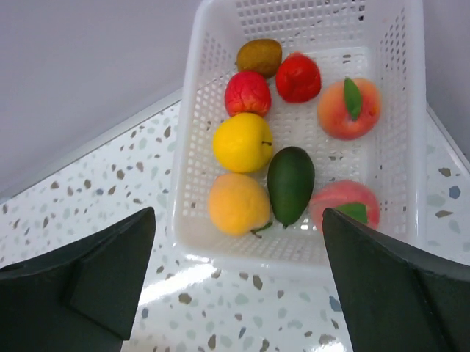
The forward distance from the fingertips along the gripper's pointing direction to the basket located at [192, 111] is 21.3 centimetres.
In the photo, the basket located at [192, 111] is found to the left of the gripper.
